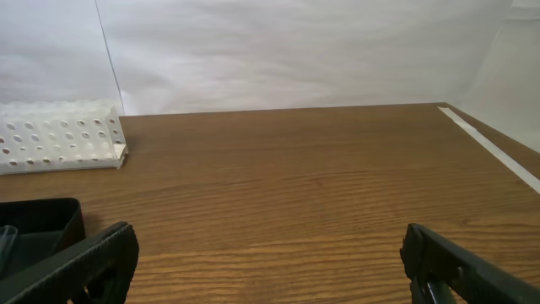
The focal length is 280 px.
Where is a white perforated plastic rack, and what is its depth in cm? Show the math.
Location: (61, 135)
Endpoints: (62, 101), (63, 169)
Size in pixels = sqrt((63 - 62)^2 + (169 - 101)^2) = 68 px
Physical size: about 10.4 cm
Depth = focal length * physical size / size in pixels = 280 * 10.4 / 68 = 42.8 cm
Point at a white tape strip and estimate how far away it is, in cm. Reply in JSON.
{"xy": [520, 171], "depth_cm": 45.2}
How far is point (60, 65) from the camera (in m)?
0.526
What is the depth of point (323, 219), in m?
0.350
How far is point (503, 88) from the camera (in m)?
0.625
